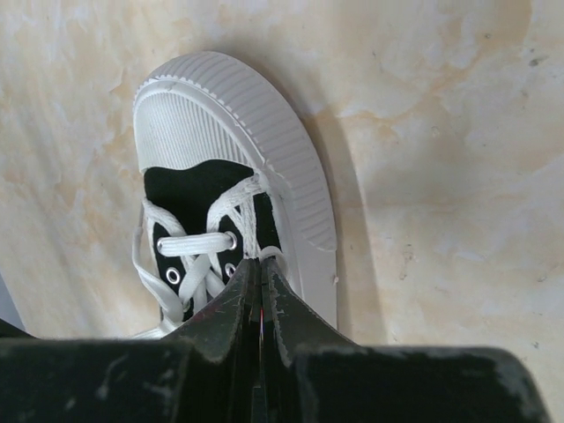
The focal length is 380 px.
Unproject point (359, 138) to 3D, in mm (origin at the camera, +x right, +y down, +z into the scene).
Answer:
(33, -31, 164)

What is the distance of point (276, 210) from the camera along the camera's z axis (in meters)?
0.16

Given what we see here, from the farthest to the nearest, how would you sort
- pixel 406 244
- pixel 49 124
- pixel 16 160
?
1. pixel 16 160
2. pixel 49 124
3. pixel 406 244

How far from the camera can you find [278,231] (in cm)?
16.0

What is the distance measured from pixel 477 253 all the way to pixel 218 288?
0.371 feet

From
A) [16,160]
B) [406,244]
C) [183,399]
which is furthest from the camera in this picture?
[16,160]

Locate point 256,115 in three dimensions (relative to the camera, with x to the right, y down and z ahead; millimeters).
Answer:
(-11, -39, 157)

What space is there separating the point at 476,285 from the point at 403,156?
0.06 meters

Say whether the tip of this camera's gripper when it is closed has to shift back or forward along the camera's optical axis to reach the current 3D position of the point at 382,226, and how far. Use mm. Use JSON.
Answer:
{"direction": "forward", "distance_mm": 23}

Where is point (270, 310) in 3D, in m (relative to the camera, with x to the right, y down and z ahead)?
(-0.003, 0.024, 0.094)

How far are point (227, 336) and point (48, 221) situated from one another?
39.4cm

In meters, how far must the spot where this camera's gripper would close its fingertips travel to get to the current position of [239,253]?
0.02

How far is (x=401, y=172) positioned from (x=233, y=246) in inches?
3.07

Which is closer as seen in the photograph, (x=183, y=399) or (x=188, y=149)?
(x=183, y=399)

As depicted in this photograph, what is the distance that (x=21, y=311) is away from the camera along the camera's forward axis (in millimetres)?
568

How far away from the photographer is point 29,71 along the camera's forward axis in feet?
1.01

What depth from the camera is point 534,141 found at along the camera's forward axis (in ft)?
0.42

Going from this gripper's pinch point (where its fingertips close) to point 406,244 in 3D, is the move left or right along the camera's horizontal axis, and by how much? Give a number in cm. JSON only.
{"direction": "right", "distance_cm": 6.3}

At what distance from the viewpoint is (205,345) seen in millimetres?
69

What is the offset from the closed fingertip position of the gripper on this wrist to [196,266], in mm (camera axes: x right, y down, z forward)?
(-33, 5, 32)

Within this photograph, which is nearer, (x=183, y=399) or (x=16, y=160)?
(x=183, y=399)

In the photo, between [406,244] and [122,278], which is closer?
[406,244]

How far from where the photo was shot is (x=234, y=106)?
0.510ft

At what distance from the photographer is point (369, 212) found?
0.566 feet

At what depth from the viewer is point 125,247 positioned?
31.1 cm

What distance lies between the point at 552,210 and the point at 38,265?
1.675 feet

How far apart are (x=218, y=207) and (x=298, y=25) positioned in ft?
0.28
